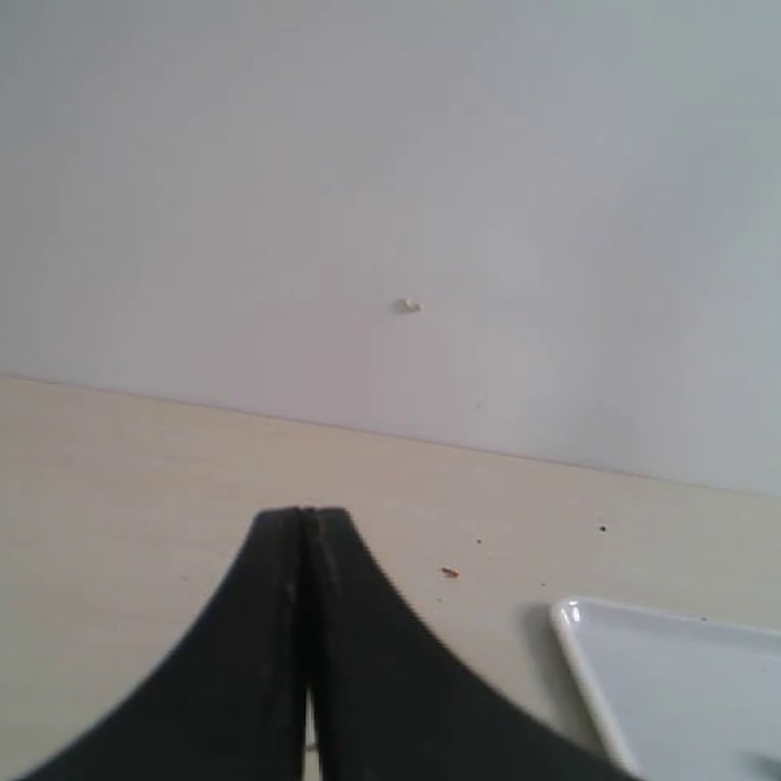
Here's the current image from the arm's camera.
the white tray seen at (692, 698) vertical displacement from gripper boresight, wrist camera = Down by 10.9 inches
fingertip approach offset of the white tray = 10.4 inches
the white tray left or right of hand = Right
